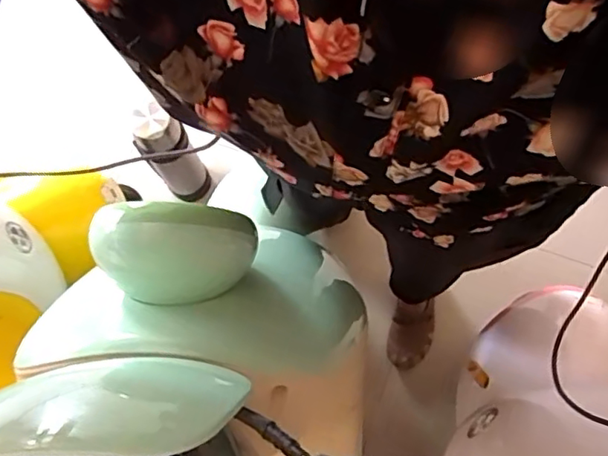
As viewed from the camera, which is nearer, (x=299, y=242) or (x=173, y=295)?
(x=173, y=295)

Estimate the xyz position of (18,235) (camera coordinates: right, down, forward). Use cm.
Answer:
(-42.7, 1.2, 86.8)

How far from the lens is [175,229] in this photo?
50.9cm

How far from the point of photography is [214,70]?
0.300 m

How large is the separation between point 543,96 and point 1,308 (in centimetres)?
79.5

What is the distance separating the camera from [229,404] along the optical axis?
0.361m

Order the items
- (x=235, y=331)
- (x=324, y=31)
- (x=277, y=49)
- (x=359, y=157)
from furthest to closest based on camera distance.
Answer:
(x=235, y=331) → (x=359, y=157) → (x=277, y=49) → (x=324, y=31)

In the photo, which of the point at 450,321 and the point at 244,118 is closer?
the point at 244,118

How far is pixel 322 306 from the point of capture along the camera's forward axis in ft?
2.367

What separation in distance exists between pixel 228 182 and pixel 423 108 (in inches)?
33.58

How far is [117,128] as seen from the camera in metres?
1.145

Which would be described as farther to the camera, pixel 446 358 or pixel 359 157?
pixel 446 358

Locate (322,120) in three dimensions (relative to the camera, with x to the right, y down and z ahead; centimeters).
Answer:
(0.9, -5.5, 29.6)

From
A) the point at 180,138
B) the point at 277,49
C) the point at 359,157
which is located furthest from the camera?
the point at 180,138

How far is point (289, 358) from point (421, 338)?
0.869 meters

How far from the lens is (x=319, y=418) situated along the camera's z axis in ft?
2.981

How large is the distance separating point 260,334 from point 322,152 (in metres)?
0.243

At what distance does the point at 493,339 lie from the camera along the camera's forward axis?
1.031m

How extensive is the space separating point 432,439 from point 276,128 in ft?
3.558

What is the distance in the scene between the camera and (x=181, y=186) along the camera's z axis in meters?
1.429

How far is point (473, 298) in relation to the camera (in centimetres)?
134.6

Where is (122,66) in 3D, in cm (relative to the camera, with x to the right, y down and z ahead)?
(-35.5, -31.6, 113.2)

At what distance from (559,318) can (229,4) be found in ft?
3.069
